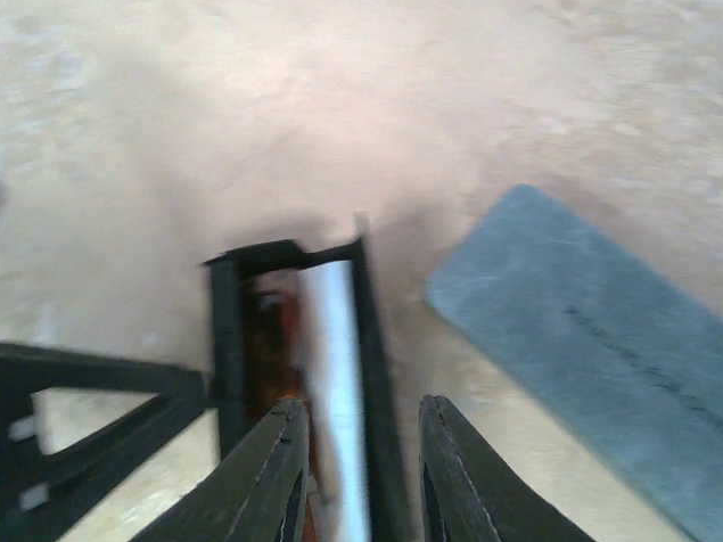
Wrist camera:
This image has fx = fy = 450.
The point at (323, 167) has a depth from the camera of 9.3 inches.
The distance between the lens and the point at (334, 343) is 7.6 inches.
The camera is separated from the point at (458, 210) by 8.6 inches.
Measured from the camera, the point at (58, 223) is 10.3 inches away.
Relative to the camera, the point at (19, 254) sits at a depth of 10.3 inches.
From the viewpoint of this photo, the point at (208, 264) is 8.2 inches away.
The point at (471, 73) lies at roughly 9.2 inches from the camera.
